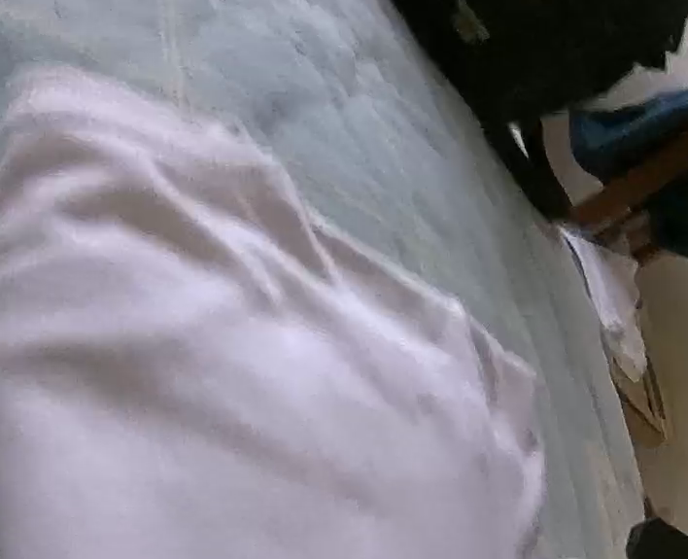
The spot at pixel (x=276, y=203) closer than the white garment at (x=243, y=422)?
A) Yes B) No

B)

